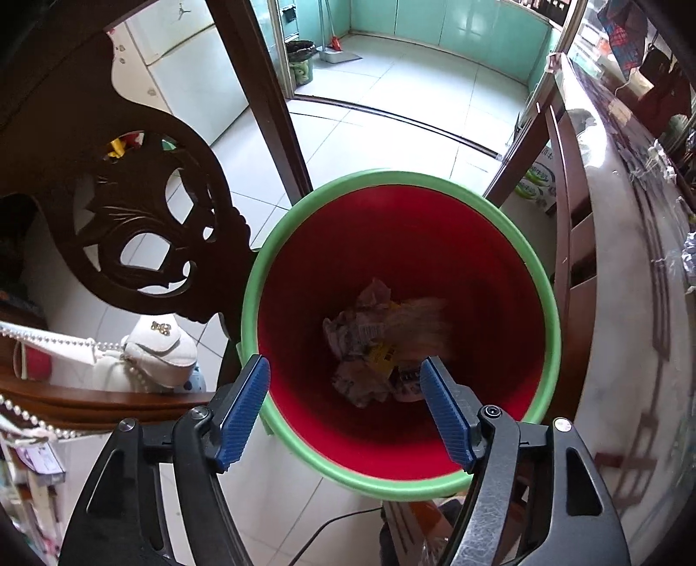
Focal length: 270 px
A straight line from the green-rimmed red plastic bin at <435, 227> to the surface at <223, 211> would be 8.4 inches long.
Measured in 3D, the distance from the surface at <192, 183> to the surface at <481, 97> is 75.0 inches.
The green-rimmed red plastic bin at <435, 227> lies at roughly 9.3 inches from the camera.
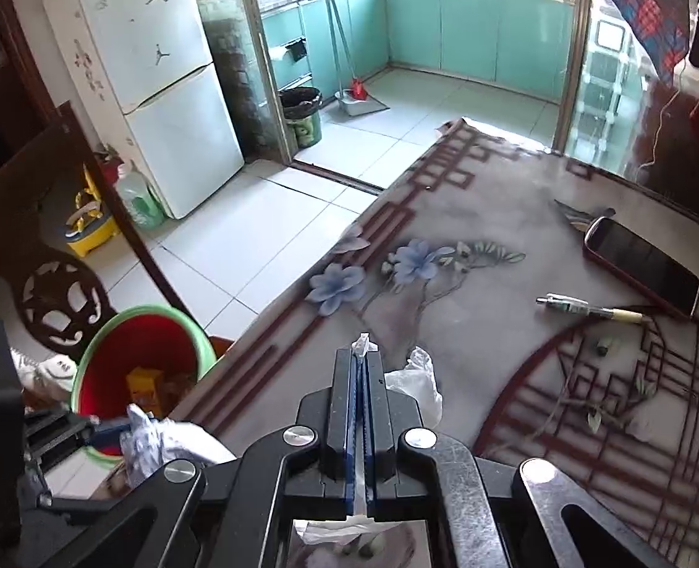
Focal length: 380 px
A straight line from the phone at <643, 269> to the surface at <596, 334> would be 4.6 inches long.
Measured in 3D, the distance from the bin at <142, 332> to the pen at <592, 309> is 23.9 inches.
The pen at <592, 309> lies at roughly 13.2 inches from the camera.
